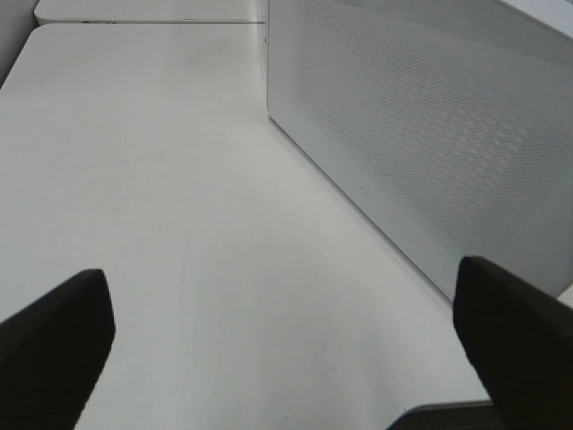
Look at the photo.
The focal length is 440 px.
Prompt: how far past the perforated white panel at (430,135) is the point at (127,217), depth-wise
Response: 11.3 cm

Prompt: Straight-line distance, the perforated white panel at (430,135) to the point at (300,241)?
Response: 16.4 cm

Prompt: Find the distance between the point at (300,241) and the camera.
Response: 43.1 cm

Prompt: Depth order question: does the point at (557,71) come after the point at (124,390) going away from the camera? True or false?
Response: false

